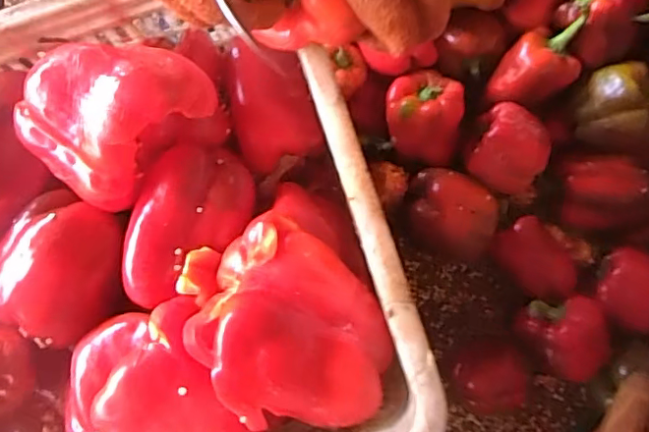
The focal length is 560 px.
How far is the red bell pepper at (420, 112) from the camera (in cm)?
65.8
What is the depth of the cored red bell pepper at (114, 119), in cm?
40.4
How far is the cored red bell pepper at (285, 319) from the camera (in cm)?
35.4
